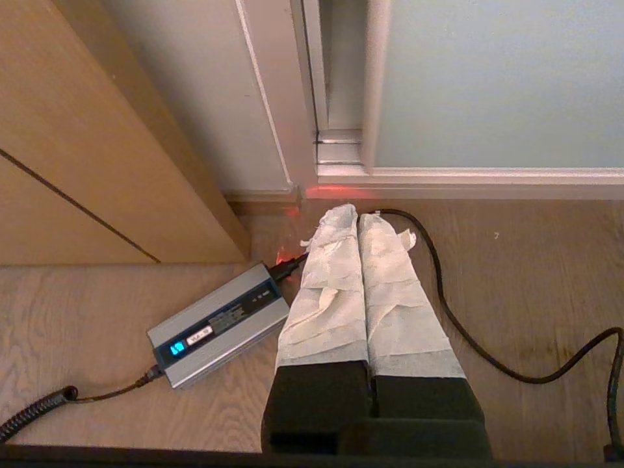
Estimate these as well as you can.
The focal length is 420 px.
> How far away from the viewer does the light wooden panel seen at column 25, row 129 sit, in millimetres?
The light wooden panel seen at column 25, row 129 sits about 379 millimetres away.
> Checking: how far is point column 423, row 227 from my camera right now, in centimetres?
It's 76.1 centimetres away.
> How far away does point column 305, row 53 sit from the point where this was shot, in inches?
Estimated at 20.3 inches.
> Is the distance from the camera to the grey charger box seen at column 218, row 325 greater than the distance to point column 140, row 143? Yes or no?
yes
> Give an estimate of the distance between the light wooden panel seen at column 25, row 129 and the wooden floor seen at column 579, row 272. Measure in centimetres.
Roughly 80.2 centimetres in a straight line.
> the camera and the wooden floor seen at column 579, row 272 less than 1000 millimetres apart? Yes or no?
yes
